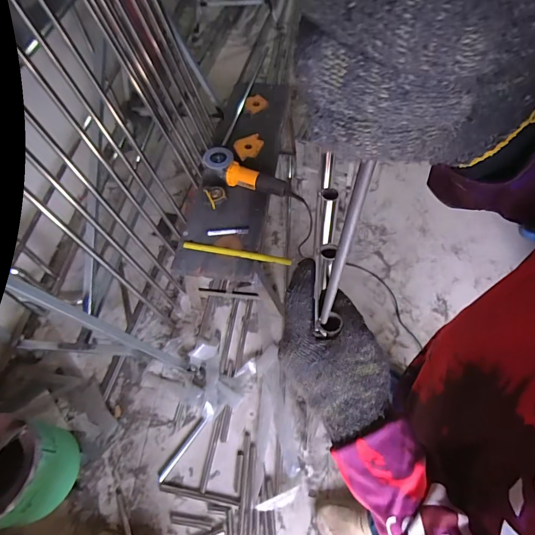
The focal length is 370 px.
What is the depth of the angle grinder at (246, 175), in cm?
122.4
